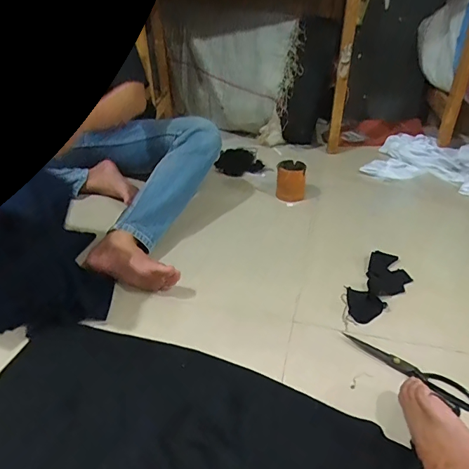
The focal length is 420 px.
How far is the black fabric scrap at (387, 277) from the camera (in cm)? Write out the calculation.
Edge pixels: (367, 280), (412, 280)
Real size ≈ 9.9 cm
Apparent size = 412 - 367 = 45 px
Distance from the camera = focal length · real size / apparent size = 420 · 9.9 / 45 = 92.4 cm
